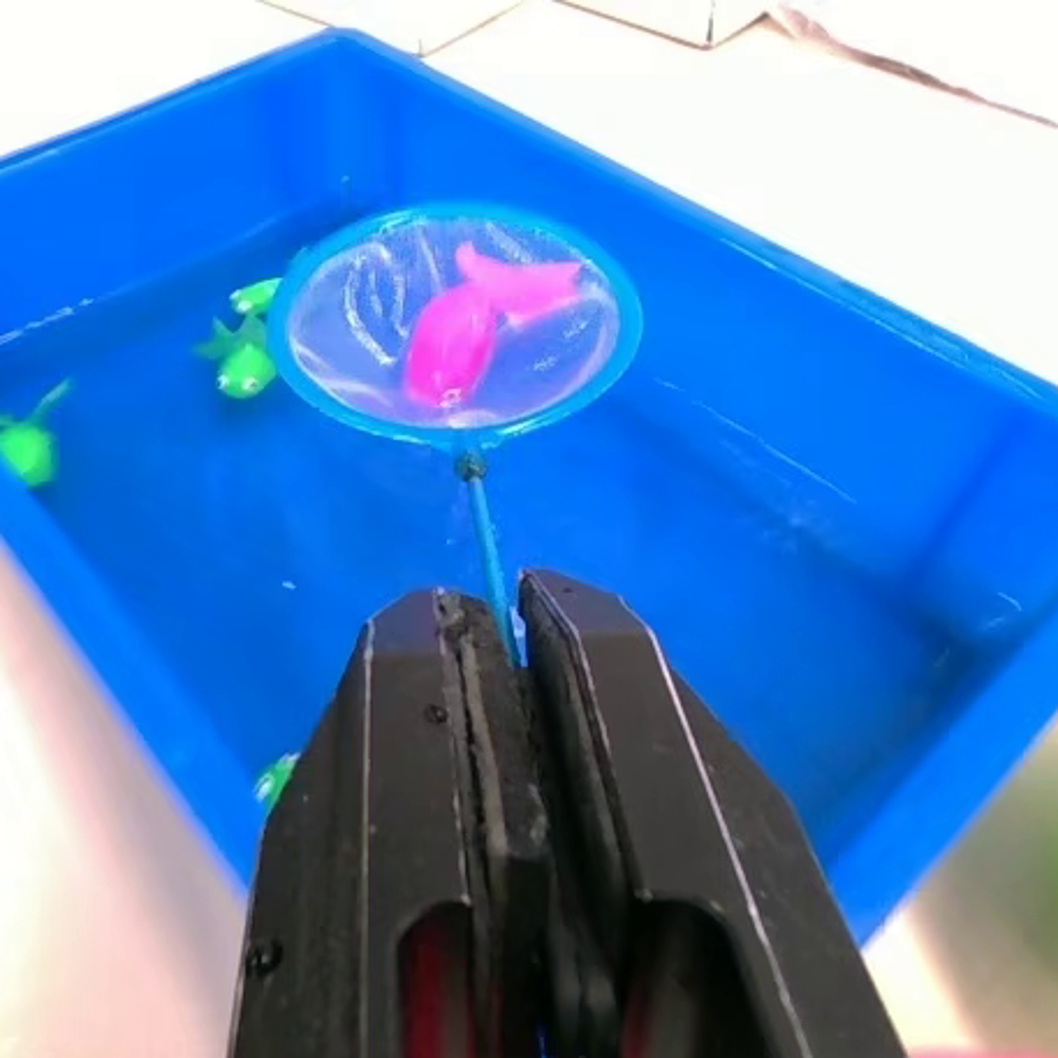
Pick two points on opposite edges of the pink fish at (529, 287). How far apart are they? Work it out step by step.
Real size ≈ 2.3 cm
Edge pixels: (464, 275), (576, 296)
Size in the image = √((576 - 464)² + (296 - 275)²) = 114 px
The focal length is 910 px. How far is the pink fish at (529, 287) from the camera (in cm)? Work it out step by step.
Depth = focal length × real size / size in the image = 910 × 2.3 / 114 = 18.4 cm
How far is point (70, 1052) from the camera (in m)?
0.195
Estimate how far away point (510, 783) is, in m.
0.065
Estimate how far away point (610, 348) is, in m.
0.176
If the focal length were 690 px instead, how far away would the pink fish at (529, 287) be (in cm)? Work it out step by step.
Depth = focal length × real size / size in the image = 690 × 2.3 / 114 = 13.9 cm
